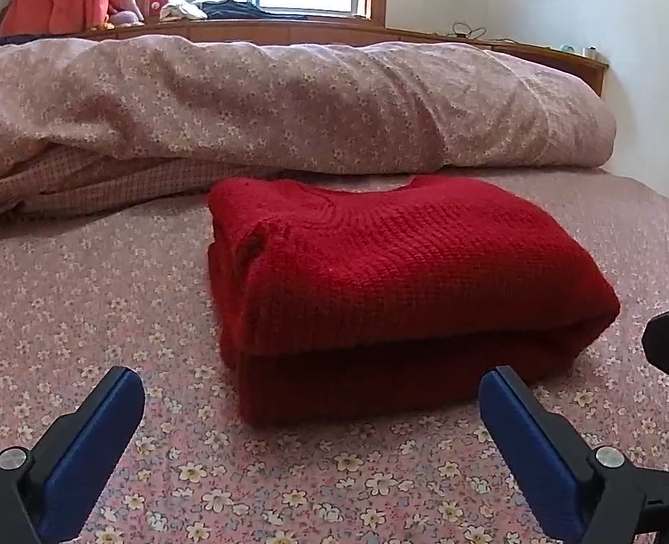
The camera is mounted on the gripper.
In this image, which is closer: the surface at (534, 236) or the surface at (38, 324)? The surface at (534, 236).
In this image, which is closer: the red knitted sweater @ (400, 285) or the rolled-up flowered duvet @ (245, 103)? The red knitted sweater.
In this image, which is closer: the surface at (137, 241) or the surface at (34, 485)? The surface at (34, 485).
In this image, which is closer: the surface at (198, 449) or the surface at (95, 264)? The surface at (198, 449).
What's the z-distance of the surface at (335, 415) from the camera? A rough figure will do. Approx. 19 centimeters.
